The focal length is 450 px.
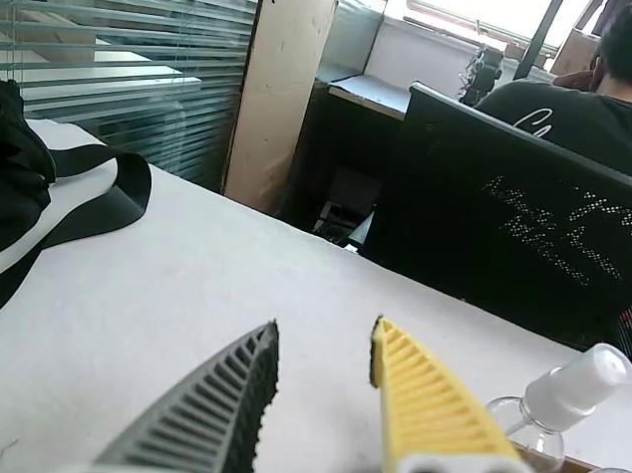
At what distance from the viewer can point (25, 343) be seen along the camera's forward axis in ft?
0.987

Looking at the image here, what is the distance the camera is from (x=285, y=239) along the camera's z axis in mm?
528

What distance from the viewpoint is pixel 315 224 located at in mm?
2049

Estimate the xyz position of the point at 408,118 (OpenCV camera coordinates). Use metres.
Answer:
(0.120, -0.154, 0.586)

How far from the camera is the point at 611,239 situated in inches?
20.82

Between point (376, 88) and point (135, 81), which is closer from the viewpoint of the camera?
point (135, 81)

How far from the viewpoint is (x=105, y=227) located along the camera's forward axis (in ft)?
1.424

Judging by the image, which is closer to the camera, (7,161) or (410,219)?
(7,161)

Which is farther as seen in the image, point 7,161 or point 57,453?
point 7,161

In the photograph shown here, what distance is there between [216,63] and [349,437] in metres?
0.967

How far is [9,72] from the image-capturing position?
0.633 m

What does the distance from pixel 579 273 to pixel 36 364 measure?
593 mm

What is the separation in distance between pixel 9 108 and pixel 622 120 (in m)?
0.844

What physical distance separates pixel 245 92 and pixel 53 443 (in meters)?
1.049

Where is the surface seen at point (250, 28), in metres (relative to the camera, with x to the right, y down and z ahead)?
(-0.161, -0.512, 1.112)

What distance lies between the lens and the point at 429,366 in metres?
0.106

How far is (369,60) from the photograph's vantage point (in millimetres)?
2542
